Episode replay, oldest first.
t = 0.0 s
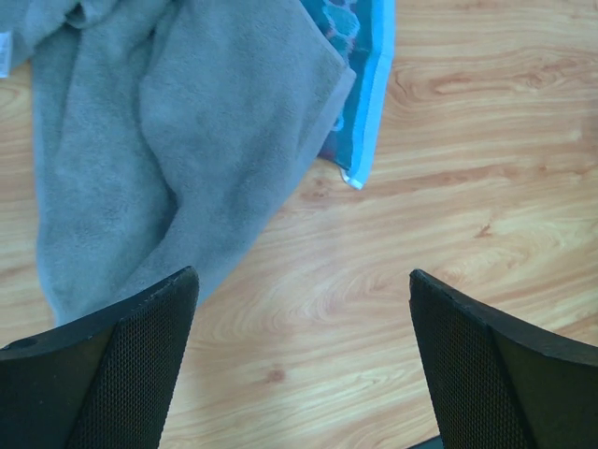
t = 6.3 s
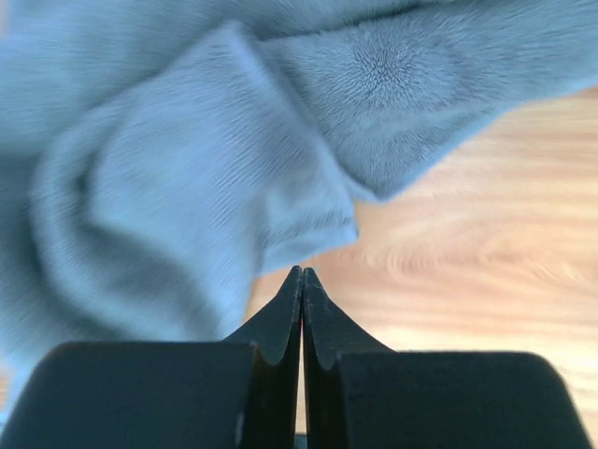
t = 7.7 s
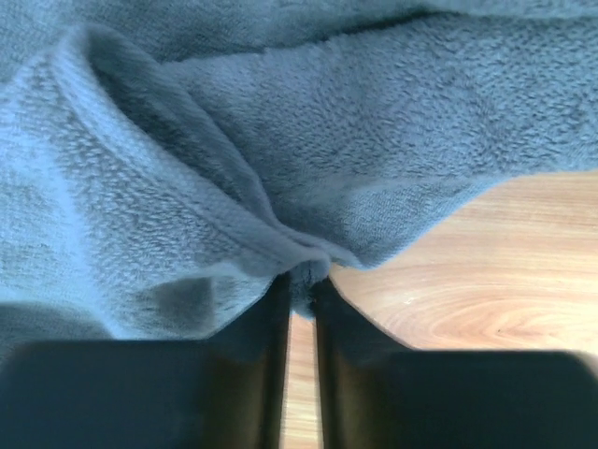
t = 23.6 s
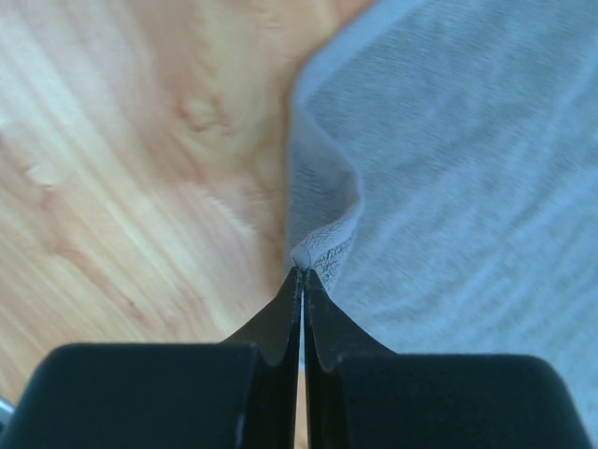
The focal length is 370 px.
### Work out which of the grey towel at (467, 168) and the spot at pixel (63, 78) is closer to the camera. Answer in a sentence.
Of the grey towel at (467, 168) and the spot at pixel (63, 78), the shallower in depth is the spot at pixel (63, 78).

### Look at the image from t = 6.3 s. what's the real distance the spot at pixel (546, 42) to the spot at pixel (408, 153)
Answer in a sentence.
A straight line from the spot at pixel (546, 42) to the spot at pixel (408, 153) would be 67 millimeters long.

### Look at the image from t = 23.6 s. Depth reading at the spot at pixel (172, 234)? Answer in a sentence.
Seen from the camera, the spot at pixel (172, 234) lies at a depth of 189 millimeters.

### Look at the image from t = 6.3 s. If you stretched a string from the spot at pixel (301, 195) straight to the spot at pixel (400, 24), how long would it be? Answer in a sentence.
The spot at pixel (400, 24) lies at a distance from the spot at pixel (301, 195) of about 83 millimeters.

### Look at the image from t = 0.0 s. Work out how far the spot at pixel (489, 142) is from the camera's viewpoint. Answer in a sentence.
Relative to the camera, the spot at pixel (489, 142) sits at a depth of 389 millimeters.

